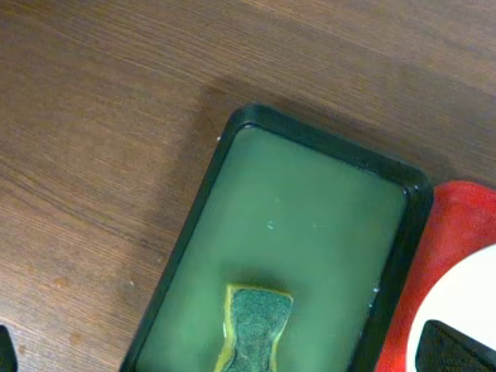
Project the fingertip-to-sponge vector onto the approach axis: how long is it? about 19.7 centimetres
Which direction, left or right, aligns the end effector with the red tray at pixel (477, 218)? right
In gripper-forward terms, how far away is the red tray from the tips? about 26.7 centimetres
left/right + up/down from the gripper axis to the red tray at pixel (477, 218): right by 24.4 centimetres; down by 11.1 centimetres
